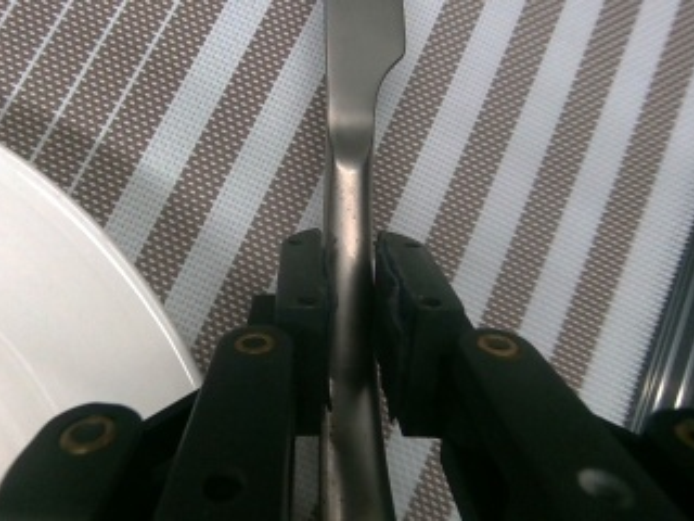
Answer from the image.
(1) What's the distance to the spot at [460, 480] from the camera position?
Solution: approximately 70 mm
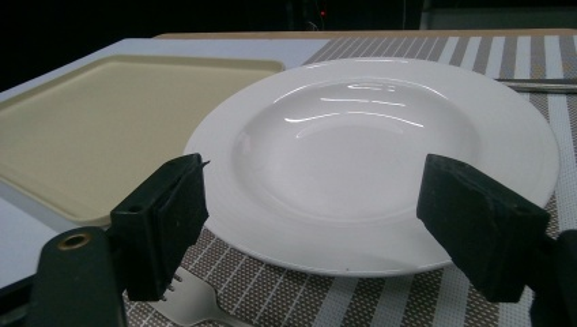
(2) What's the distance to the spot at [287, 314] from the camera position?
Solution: approximately 138 mm
